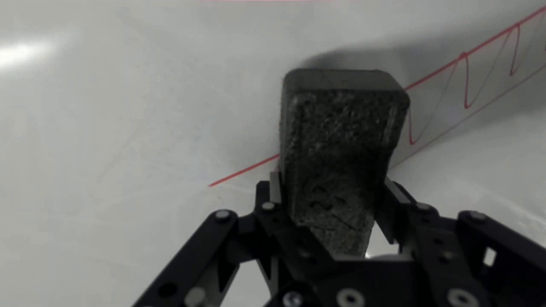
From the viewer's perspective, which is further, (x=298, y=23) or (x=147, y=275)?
(x=147, y=275)

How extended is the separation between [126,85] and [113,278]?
0.380 feet

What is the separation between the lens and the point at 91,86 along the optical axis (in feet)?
0.434

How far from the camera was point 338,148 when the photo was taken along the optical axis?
13.3cm

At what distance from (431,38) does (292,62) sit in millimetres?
91

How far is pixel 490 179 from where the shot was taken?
247 millimetres

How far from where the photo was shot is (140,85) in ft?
0.453

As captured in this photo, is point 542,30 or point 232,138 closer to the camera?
point 232,138

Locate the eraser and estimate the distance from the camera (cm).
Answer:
[341,149], 13.3 cm

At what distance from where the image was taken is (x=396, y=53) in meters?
0.171

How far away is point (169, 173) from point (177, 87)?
4.8 cm

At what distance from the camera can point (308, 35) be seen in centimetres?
15.1

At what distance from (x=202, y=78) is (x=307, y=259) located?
0.100 meters

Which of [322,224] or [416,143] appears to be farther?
[416,143]

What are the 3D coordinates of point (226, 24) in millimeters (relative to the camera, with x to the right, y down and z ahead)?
(-20, -60, 137)

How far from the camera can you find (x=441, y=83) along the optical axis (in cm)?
19.1

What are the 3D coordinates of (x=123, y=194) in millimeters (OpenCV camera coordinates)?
(-78, 22, 158)

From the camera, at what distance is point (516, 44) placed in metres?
0.199
